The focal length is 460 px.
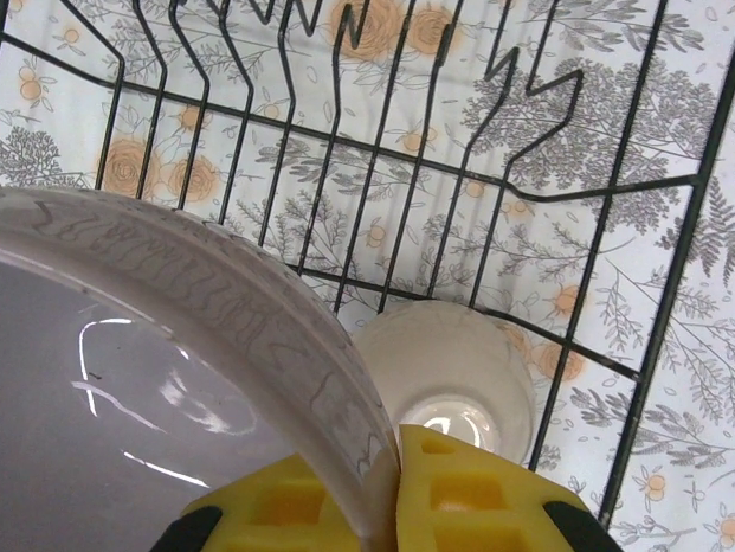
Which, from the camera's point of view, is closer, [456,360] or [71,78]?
[456,360]

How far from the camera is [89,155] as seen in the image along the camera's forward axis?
0.29m

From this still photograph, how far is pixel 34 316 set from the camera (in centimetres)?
10.5

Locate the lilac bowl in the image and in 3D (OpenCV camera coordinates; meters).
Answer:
(135, 383), at (-0.062, 0.029, 0.123)

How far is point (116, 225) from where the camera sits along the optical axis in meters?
0.07

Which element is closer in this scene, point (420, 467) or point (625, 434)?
point (420, 467)

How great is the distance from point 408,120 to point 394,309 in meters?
0.12

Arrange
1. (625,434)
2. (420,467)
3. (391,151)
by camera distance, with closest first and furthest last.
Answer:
(420,467) < (625,434) < (391,151)

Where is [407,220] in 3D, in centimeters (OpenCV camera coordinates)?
(2.5, -3.4, 28.9)

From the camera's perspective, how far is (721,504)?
0.30 meters

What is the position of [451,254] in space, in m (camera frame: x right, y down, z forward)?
(0.053, -0.014, 0.290)

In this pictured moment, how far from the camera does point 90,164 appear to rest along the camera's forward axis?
0.29 m

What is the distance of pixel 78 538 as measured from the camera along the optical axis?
11.7 cm

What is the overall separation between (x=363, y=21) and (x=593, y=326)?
237 millimetres

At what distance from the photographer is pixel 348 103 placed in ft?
0.93

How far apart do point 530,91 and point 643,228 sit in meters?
0.11

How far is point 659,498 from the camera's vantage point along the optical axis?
0.978ft

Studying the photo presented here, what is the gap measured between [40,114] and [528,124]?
1.001ft
